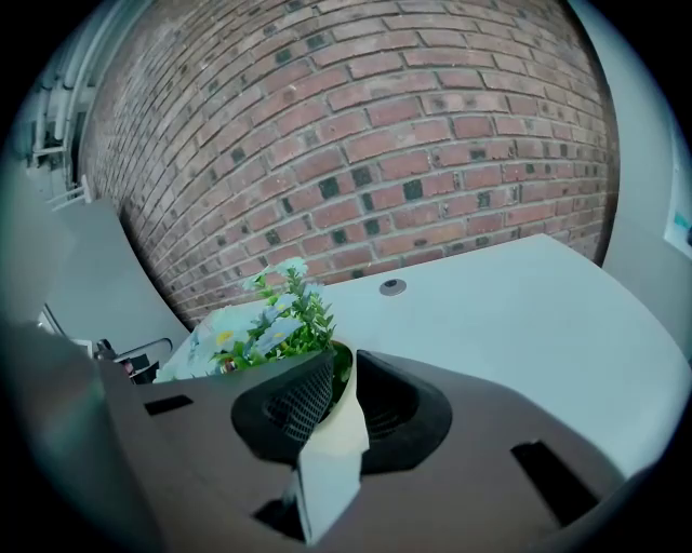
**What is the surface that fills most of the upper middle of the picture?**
A brick wall

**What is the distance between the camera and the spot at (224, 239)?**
431 mm

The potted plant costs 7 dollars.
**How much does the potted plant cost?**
The potted plant costs 7 dollars.

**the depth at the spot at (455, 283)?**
290 mm

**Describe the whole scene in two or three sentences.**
A gripper with dark fingers is at a potted plant with green leaves and pale flowers. Behind it is a white tabletop with a small round grey fitting, set against a reddish brick wall. Pale pipes can be seen at the upper left.

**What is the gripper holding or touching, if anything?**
A cream pot with a plant

